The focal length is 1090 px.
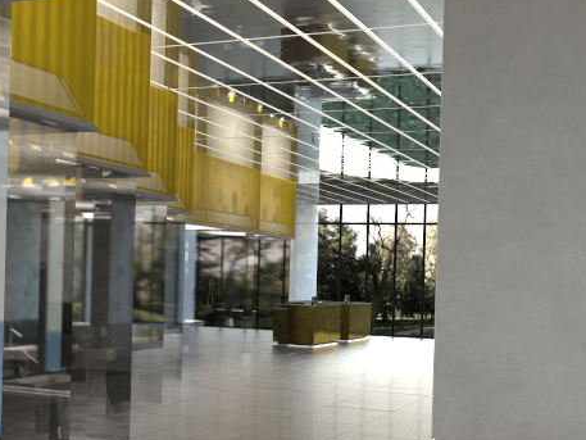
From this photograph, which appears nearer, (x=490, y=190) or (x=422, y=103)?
(x=490, y=190)

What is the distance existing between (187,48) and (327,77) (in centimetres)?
344

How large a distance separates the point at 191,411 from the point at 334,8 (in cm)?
831

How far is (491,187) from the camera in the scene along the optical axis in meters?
11.2

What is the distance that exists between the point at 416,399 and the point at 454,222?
1340cm

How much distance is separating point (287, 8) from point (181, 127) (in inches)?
439

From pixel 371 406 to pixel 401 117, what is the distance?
6.19 metres

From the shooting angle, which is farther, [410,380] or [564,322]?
[410,380]

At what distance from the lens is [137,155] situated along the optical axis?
51.1 feet

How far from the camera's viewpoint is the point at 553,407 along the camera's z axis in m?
10.9

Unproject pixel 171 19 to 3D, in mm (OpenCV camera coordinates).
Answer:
(-1633, -2707, 15038)

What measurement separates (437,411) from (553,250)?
1.84 metres

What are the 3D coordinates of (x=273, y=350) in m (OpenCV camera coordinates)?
(-0.69, 4.40, 37.68)

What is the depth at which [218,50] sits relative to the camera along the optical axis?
17160mm

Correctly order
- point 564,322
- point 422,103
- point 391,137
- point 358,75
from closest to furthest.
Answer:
point 564,322
point 358,75
point 422,103
point 391,137

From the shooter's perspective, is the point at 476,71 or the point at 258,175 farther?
the point at 258,175

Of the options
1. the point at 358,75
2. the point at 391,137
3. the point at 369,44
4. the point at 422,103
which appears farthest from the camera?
the point at 391,137

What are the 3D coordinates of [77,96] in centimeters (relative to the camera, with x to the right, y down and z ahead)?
(-204, -120, 1047)

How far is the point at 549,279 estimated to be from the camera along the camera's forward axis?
11022mm

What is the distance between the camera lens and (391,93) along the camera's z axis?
70.0ft

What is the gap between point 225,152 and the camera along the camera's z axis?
1240 inches

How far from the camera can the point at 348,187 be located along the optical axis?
1693 inches

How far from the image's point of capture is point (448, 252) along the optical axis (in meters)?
11.3
